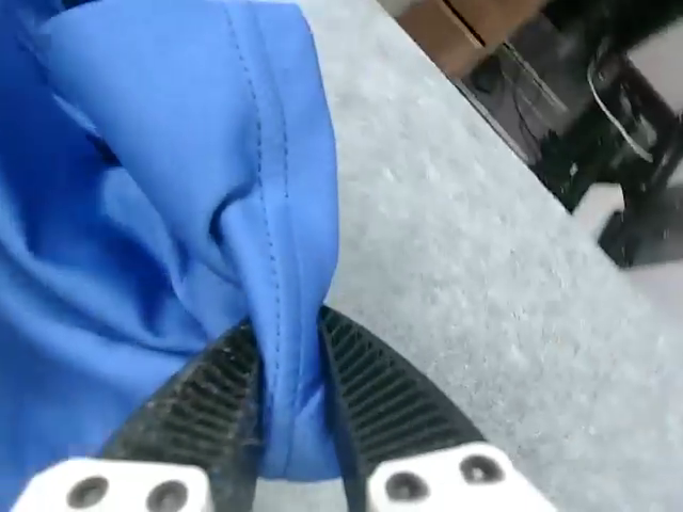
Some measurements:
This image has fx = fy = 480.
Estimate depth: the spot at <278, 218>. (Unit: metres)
around 0.119 metres
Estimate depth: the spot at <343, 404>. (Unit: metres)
around 0.097 metres
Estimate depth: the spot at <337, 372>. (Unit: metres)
around 0.107 metres
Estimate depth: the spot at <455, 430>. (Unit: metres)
around 0.087 metres
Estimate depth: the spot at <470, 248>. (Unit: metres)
around 0.306 metres
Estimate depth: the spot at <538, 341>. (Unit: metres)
around 0.308 metres
